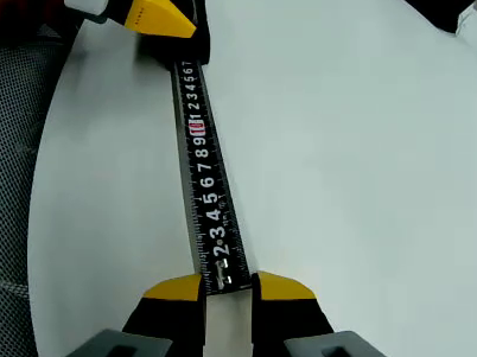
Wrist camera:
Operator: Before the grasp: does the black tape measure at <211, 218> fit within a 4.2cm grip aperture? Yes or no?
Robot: Yes.
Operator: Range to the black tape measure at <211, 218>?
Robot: I'd estimate 12.5cm.
